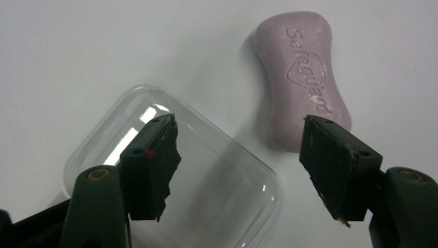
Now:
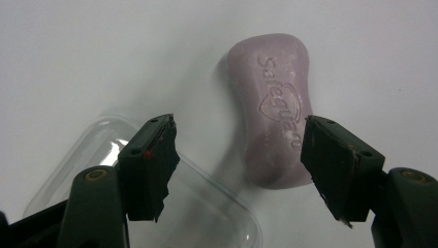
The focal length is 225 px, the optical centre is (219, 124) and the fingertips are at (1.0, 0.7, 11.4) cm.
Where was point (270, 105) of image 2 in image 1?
[297, 72]
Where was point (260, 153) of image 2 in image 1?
[287, 115]
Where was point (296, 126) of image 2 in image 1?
[321, 91]
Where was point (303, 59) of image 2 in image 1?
[327, 33]
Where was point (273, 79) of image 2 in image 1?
[300, 49]
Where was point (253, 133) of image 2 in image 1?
[280, 98]
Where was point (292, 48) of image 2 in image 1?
[318, 22]
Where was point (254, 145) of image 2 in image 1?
[281, 108]
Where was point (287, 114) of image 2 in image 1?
[313, 80]
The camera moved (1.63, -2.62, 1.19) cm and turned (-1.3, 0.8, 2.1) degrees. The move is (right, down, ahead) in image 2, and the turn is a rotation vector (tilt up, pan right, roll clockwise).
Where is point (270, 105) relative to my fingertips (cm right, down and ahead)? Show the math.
In image 1: (297, 72)
Lens distortion: small
Corrected for the turn = (297, 72) rotated by (1.3, -0.8, -2.1) degrees = (292, 64)
Shift in y = 64 - 105 = -41 px
Pixels from centre = 64 - 124 = -60 px
Depth = (focal length * move down - pixels from centre * move ahead) / shift = (225 * (-2.62) - (-60) * 1.19) / (-41) = (-589.5 - (-71.4)) / (-41) = -518.1 / (-41) = 12.6 cm
Right of the camera = (x - centre x) * depth / focal length = (270 - 219) * 12.6 / 225 = 2.9 cm
Down from the camera = (y - centre y) * depth / focal length = (105 - 124) * 12.6 / 225 = -1.1 cm
From the fingertips = (right, down, depth) - fingertips = (2.9, -1.1, 12.6) - (1.0, 0.7, 11.4) = (1.9, -1.8, 1.2) cm
If I closed now, would that point be between the fingertips? no
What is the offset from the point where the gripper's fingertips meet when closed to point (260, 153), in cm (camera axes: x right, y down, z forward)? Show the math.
In image 1: (287, 115)
Lens distortion: small
Corrected for the turn = (287, 115) rotated by (1.3, -0.8, -2.1) degrees = (283, 108)
Shift in y = 108 - 153 = -45 px
Pixels from centre = 108 - 124 = -16 px
Depth = (focal length * move down - pixels from centre * move ahead) / shift = (225 * (-2.62) - (-16) * 1.19) / (-45) = (-589.5 - (-19.04)) / (-45) = -570.46 / (-45) = 12.7 cm
Right of the camera = (x - centre x) * depth / focal length = (260 - 219) * 12.7 / 225 = 2.3 cm
Down from the camera = (y - centre y) * depth / focal length = (153 - 124) * 12.7 / 225 = 1.6 cm
From the fingertips = (right, down, depth) - fingertips = (2.3, 1.6, 12.7) - (1.0, 0.7, 11.4) = (1.3, 0.9, 1.3) cm
If I closed now, would that point be between the fingertips? maybe
